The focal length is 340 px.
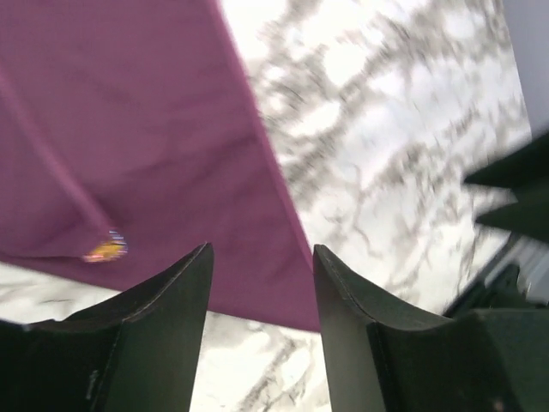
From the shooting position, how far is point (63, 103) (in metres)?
0.216

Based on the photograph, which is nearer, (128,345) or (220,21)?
(128,345)

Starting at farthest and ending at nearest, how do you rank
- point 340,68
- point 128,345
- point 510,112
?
point 510,112 → point 340,68 → point 128,345

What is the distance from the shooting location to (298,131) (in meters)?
0.317

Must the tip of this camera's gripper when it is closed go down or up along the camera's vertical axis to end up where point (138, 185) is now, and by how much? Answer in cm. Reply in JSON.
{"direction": "up", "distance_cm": 3.6}

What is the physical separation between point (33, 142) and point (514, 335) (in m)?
0.253

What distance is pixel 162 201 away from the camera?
0.249m

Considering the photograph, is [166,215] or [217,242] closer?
[166,215]

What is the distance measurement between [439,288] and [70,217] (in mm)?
418

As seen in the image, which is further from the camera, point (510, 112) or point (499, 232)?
point (510, 112)

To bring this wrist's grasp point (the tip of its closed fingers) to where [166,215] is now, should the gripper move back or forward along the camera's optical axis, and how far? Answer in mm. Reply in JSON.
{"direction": "forward", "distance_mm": 101}

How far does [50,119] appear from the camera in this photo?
21.2 centimetres

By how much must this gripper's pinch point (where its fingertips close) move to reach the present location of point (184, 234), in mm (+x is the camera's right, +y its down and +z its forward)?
(-65, 0, 107)

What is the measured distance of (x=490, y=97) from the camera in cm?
50.7

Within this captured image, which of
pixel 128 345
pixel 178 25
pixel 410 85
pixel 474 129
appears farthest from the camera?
pixel 474 129

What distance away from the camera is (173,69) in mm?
254

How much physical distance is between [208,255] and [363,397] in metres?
0.085

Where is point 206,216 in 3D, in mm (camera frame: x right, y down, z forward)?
(-56, 5, 266)

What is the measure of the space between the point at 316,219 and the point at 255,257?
76mm

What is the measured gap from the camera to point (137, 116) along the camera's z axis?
0.239 metres

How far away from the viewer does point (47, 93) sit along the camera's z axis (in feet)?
0.694

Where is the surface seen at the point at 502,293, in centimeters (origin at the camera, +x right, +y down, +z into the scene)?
(33.5, 12.4, 49.3)

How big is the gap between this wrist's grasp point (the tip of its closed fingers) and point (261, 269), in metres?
0.146

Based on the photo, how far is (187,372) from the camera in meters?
0.104

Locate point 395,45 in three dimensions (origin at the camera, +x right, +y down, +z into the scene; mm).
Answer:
(140, -193, 393)

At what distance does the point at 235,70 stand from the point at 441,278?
1.172 ft

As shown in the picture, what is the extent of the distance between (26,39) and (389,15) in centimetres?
35.9
